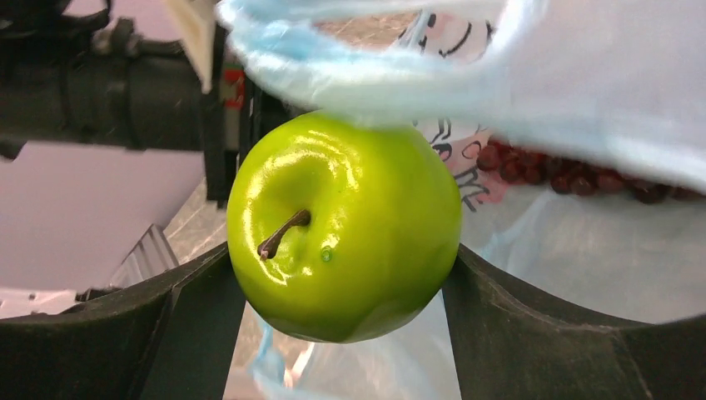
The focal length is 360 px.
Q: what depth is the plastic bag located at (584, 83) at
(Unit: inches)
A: 6.7in
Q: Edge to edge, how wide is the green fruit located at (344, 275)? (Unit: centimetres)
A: 7.0cm
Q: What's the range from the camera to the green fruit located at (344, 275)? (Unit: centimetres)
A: 9.2cm
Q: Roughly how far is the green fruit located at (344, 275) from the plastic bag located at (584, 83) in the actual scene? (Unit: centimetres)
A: 15.6cm
